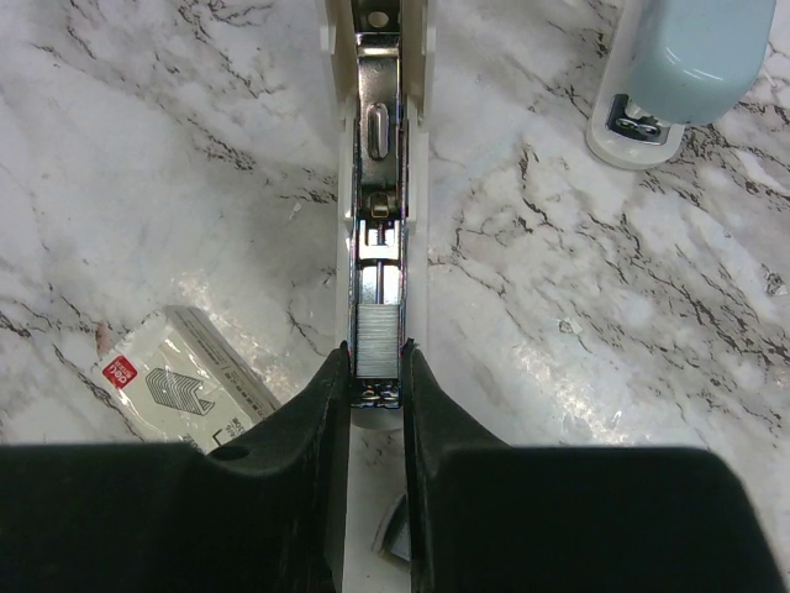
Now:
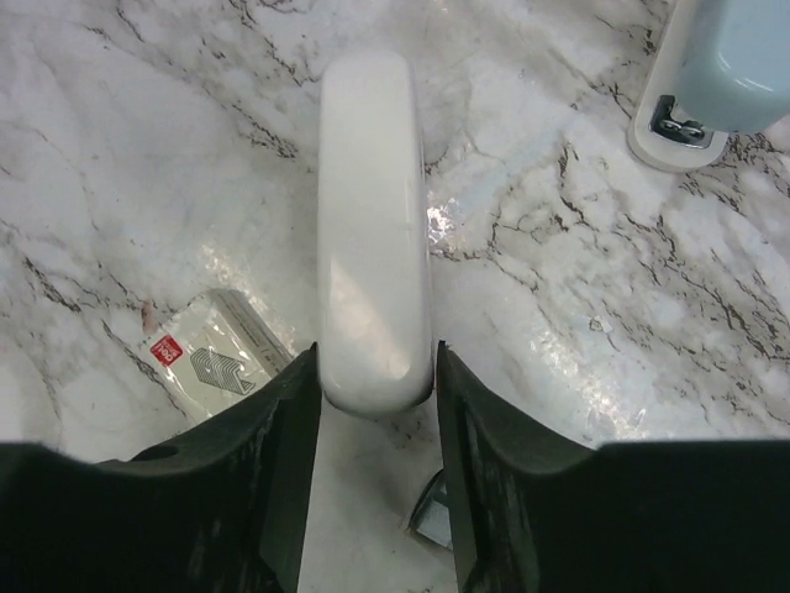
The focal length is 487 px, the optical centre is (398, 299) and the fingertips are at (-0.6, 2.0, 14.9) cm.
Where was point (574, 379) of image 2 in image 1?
[547, 384]
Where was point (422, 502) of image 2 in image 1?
[395, 521]
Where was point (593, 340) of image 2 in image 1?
[563, 342]
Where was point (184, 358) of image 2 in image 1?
[139, 380]
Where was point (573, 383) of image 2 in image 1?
[546, 387]
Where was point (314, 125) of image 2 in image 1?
[271, 136]
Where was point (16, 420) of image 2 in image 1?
out of view
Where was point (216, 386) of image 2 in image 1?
[173, 407]
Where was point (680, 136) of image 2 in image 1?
[637, 134]
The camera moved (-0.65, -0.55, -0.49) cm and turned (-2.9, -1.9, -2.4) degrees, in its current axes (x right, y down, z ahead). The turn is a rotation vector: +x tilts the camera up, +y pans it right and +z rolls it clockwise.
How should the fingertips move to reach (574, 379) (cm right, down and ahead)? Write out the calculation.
In image 1: (547, 384)
Lens distortion: small
With the camera's turn undone = (547, 384) rotated by (2.9, 1.9, 2.4) degrees = (560, 366)
Parallax in x = 560 - 574 = -14 px
Pixels from centre = 560 - 398 = 162 px
Depth = (focal length × move right - pixels from centre × move ahead) / parallax = (487 × (-0.65) - 162 × (-0.49)) / (-14) = (-316.55 - (-79.38)) / (-14) = -237.17 / (-14) = 16.9 cm
Right of the camera = (x - centre x) × depth / focal length = (574 - 398) × 16.9 / 487 = 6.1 cm
Down from the camera = (y - centre y) × depth / focal length = (379 - 299) × 16.9 / 487 = 2.8 cm
Offset = (right, down, depth) - fingertips = (6.1, 2.8, 16.9) - (-0.6, 2.0, 14.9) = (6.7, 0.8, 2.0) cm
Between the fingers? no
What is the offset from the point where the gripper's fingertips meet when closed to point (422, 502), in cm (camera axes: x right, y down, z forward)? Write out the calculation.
In image 1: (395, 521)
Lens distortion: small
With the camera's turn undone = (395, 521) rotated by (2.9, 1.9, 2.4) degrees = (402, 492)
Parallax in x = 402 - 422 = -20 px
Pixels from centre = 402 - 398 = 4 px
Depth = (focal length × move right - pixels from centre × move ahead) / parallax = (487 × (-0.65) - 4 × (-0.49)) / (-20) = (-316.55 - (-1.96)) / (-20) = -314.59 / (-20) = 15.7 cm
Right of the camera = (x - centre x) × depth / focal length = (422 - 398) × 15.7 / 487 = 0.8 cm
Down from the camera = (y - centre y) × depth / focal length = (502 - 299) × 15.7 / 487 = 6.5 cm
Offset = (right, down, depth) - fingertips = (0.8, 6.5, 15.7) - (-0.6, 2.0, 14.9) = (1.4, 4.5, 0.8) cm
Between the fingers? no
